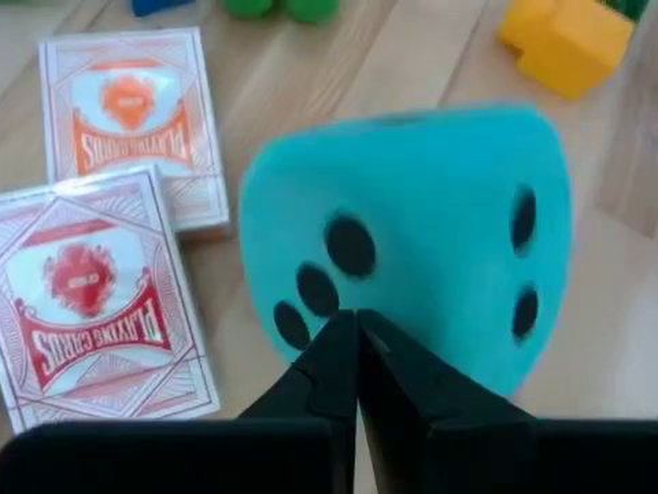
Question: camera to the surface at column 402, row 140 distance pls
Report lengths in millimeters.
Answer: 104

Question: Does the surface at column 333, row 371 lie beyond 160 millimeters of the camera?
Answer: no

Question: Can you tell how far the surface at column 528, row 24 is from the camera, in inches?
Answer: 8.9

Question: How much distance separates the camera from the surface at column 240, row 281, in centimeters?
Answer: 18.9

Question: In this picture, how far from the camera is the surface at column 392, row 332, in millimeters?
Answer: 90

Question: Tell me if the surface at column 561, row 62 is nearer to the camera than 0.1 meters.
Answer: no

